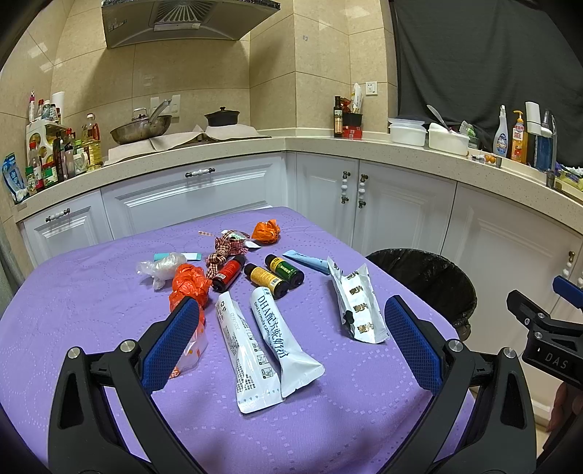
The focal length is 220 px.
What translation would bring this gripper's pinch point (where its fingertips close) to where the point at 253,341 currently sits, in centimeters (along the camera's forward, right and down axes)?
(6.0, -3.7, 6.3)

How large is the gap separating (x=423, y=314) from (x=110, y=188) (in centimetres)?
92.1

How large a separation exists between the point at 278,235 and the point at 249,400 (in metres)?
0.316

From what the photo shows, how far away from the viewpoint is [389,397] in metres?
0.150

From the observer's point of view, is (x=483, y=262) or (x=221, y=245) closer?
(x=221, y=245)

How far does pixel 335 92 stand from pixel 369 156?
0.761 m

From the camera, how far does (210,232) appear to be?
467 mm

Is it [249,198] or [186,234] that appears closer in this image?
[186,234]

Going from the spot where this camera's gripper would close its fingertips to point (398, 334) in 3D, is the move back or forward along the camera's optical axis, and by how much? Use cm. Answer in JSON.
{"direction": "back", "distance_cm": 3.9}

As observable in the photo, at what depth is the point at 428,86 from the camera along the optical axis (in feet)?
2.827

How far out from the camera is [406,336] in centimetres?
8.3

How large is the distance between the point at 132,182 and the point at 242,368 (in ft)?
2.527

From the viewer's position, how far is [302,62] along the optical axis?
936mm

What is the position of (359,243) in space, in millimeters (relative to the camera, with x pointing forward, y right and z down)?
(834, 252, 29)

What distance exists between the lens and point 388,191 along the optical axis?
2.193ft

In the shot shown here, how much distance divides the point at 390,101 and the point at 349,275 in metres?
1.228

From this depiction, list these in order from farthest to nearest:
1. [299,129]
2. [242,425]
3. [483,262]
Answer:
[299,129], [483,262], [242,425]

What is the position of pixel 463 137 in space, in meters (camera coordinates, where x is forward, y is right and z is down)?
(0.582, 0.615, -0.356)

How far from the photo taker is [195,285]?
9.73 inches

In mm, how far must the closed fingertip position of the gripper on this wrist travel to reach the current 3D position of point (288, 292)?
167

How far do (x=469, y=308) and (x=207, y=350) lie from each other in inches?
18.02

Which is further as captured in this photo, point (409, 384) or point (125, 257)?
point (125, 257)

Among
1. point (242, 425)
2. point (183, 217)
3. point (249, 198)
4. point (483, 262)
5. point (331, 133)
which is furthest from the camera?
point (331, 133)

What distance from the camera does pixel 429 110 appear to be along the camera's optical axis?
2.957ft

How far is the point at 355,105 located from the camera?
44.32 inches

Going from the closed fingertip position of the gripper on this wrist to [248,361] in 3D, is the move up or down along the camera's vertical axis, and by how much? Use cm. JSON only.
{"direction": "down", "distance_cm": 7.4}

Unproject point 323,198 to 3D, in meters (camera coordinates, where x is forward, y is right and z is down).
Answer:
(0.914, 0.125, -0.152)
